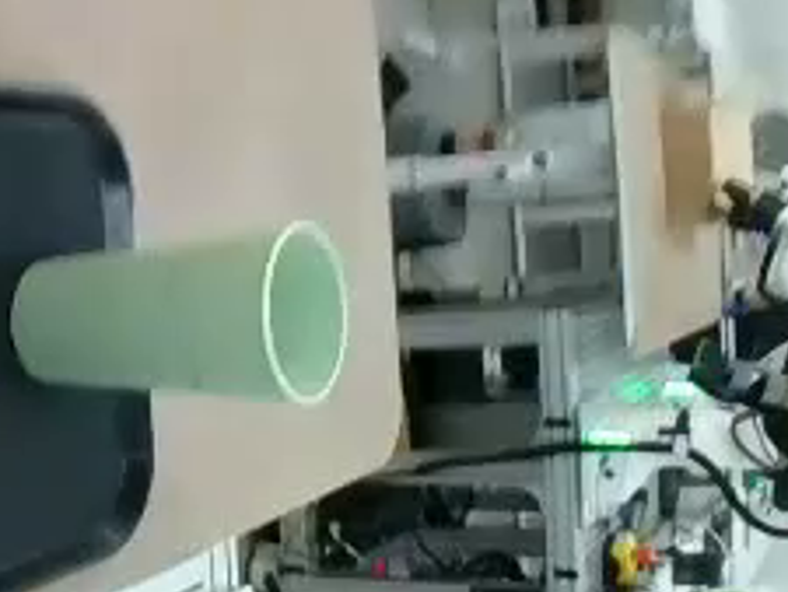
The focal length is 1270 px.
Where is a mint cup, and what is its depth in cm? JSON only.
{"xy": [232, 317], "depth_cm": 58.5}
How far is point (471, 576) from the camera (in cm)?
264.0
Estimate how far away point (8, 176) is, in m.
0.666
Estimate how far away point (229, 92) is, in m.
0.878
